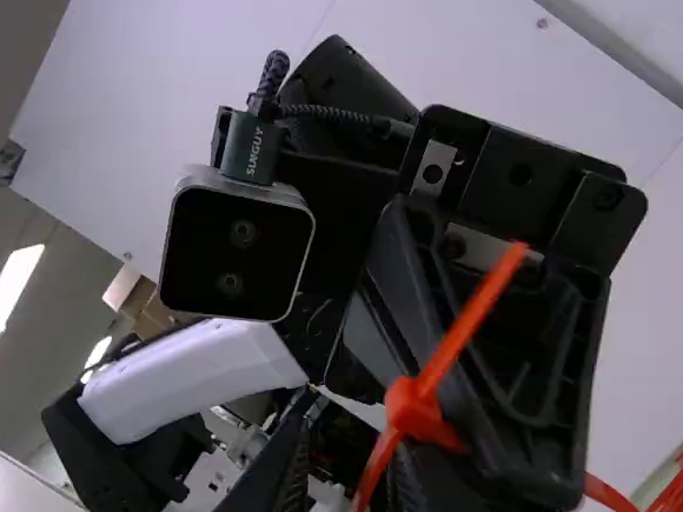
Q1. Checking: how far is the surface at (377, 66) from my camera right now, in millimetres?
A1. approximately 774mm

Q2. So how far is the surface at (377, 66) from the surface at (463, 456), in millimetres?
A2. approximately 784mm

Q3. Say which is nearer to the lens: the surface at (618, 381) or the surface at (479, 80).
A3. the surface at (618, 381)

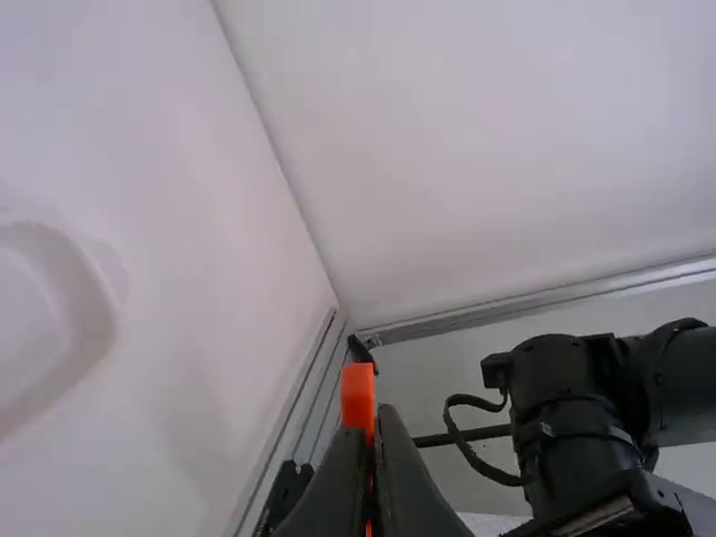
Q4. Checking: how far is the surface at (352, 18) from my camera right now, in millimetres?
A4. approximately 752mm

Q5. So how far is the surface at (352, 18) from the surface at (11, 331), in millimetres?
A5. approximately 688mm

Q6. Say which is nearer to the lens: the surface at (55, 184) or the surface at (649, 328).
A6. the surface at (55, 184)

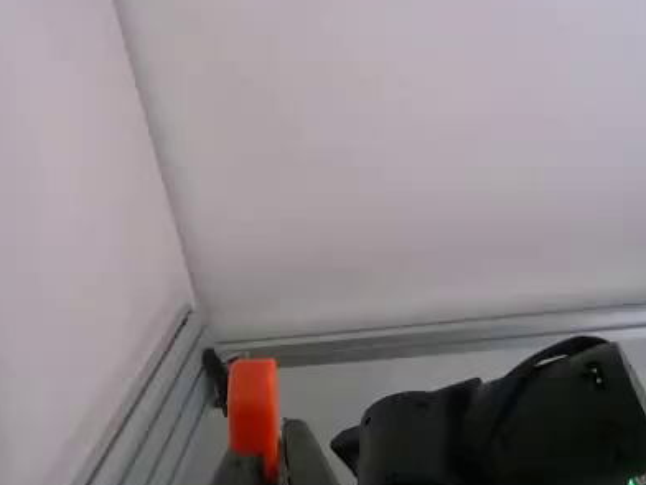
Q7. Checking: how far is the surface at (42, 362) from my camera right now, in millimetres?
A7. approximately 581mm

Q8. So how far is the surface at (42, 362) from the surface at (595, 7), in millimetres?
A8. approximately 732mm

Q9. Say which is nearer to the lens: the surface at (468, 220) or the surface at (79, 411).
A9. the surface at (79, 411)

